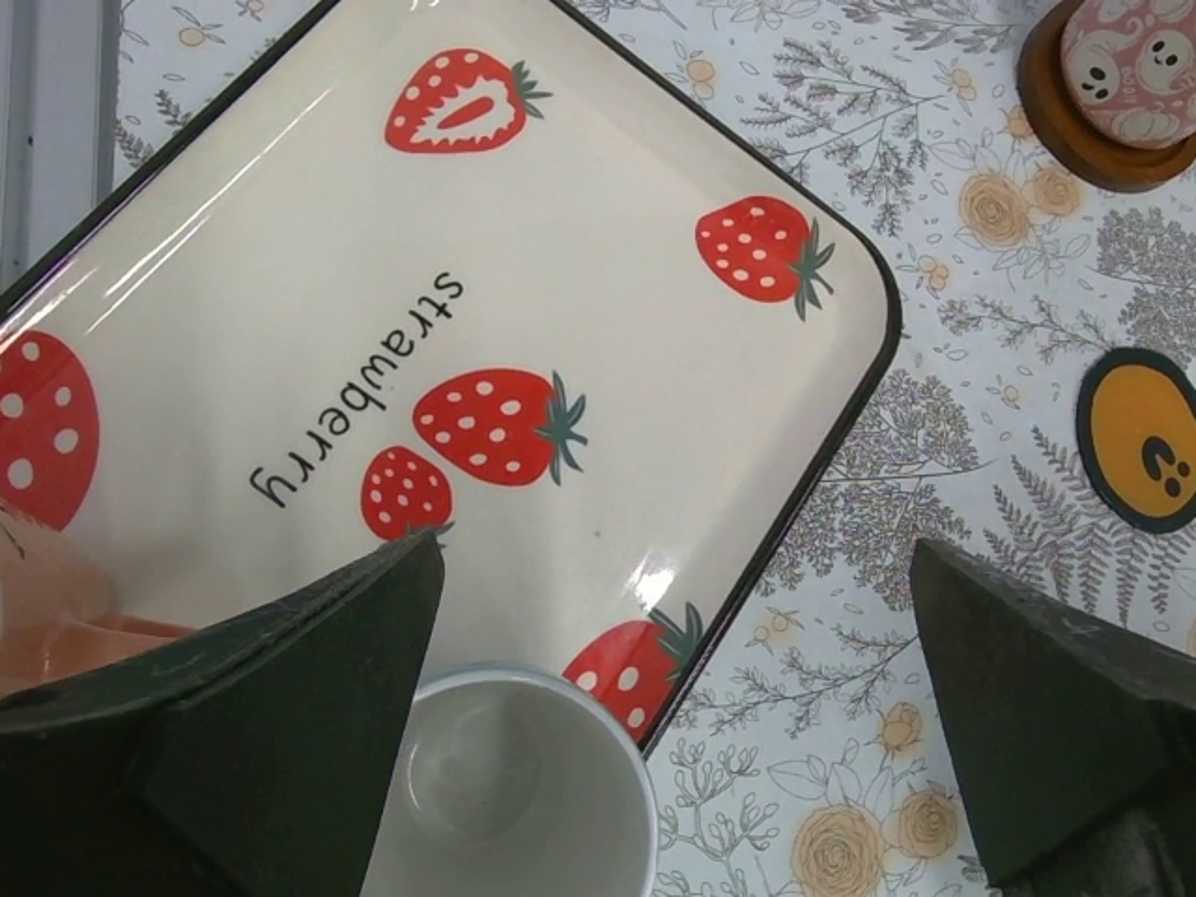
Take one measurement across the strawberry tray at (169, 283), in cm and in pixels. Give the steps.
True size ≈ 27.3 cm
Edges: (143, 177), (763, 572)
Apparent size = √((763 − 143)² + (572 − 177)²) = 735 px
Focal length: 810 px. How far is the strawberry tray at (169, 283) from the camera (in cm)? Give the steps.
Depth = focal length × true size ÷ apparent size = 810 × 27.3 ÷ 735 = 30.1 cm
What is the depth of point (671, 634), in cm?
30.8
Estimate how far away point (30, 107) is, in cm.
30.2
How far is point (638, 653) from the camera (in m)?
0.30
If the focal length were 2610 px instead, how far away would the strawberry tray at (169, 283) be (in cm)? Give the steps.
Depth = focal length × true size ÷ apparent size = 2610 × 27.3 ÷ 735 = 96.9 cm
